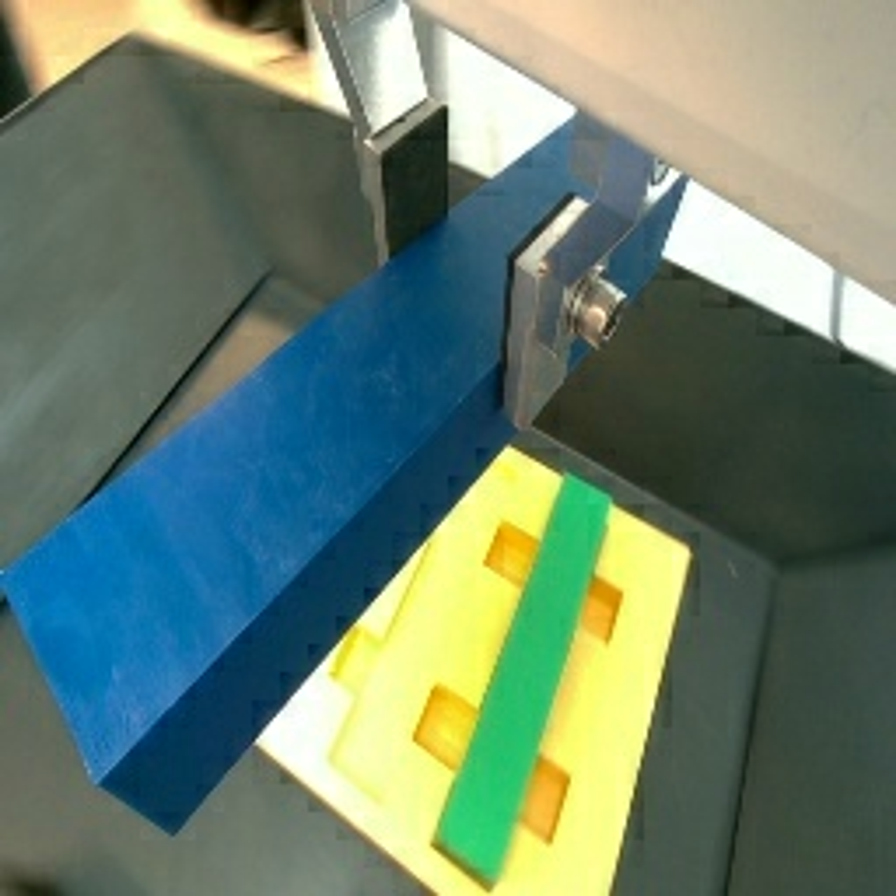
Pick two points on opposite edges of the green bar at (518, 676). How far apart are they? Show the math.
True span ≈ 3.7 cm
Edges: (494, 668), (554, 688)
Apparent span = √((554 - 494)² + (688 - 668)²) = 63 px
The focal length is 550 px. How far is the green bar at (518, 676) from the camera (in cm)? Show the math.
Depth = focal length × true span / apparent span = 550 × 3.7 / 63 = 32.3 cm
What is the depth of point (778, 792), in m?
0.35
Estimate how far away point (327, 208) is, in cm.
51.6
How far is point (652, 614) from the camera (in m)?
0.38
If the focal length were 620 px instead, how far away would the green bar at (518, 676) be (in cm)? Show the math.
Depth = focal length × true span / apparent span = 620 × 3.7 / 63 = 36.4 cm
